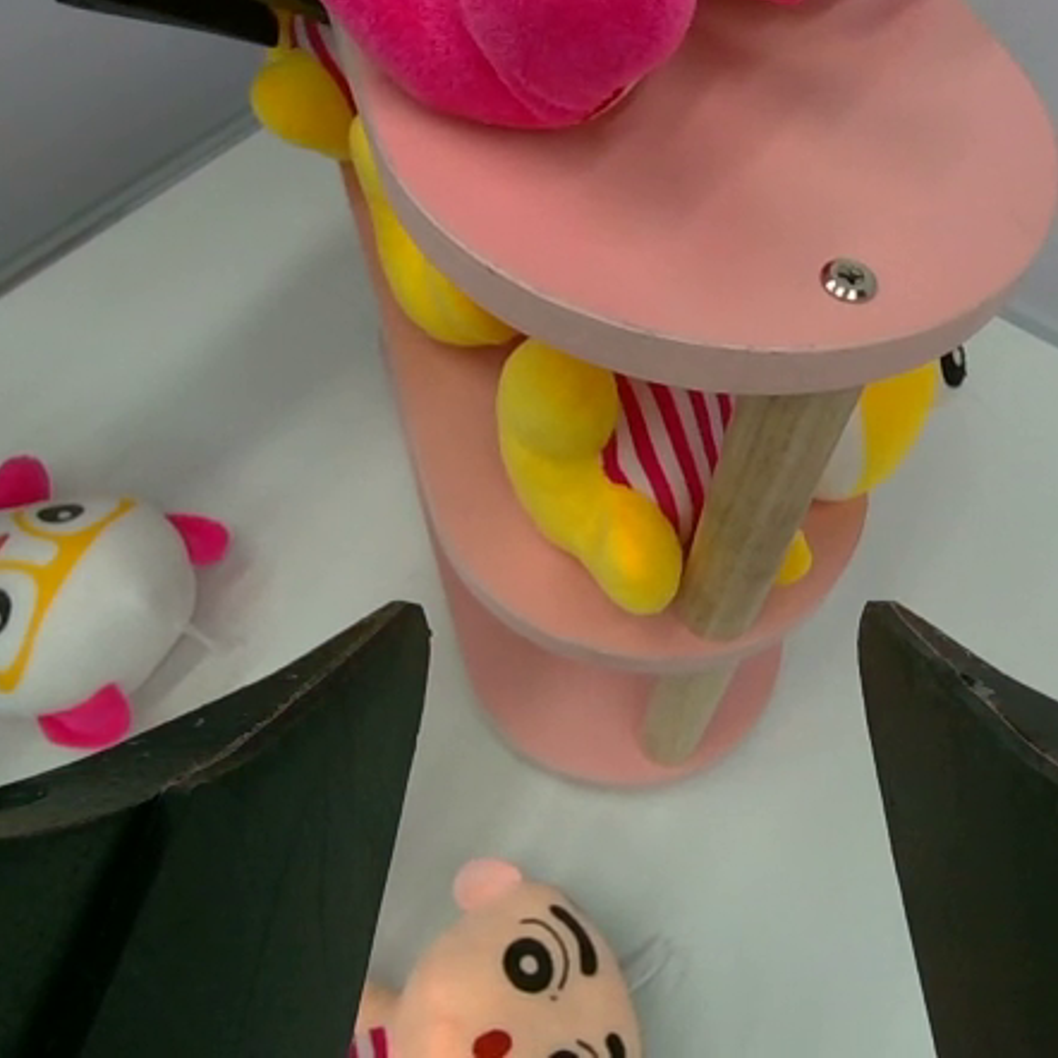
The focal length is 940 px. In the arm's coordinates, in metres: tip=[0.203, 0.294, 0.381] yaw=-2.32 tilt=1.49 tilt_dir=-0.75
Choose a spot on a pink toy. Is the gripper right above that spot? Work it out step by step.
Pink toy: pixel (56, 602)
Spot straight below the gripper: (571, 948)
Error right in the picture ≈ -0.246 m
Error up in the picture ≈ 0.136 m
Picture right, in the arm's axes = (cos(yaw), sin(yaw)) = (cos(-2.32), sin(-2.32)) = (-0.681, -0.732)
Picture up, in the arm's axes = (-sin(yaw), cos(yaw)) = (0.732, -0.681)
Move = error right × picture right + error up × picture up = -0.246 × (-0.681, -0.732) + 0.136 × (0.732, -0.681) = (0.267, 0.087) m
New position = tip + move = (0.203, 0.294) + (0.267, 0.087) = (0.470, 0.381) m
Length of the move = √(0.267² + 0.087²) = 0.281 m
Lined up (within 0.02 m)? 0.281 ≥ 0.02, so no
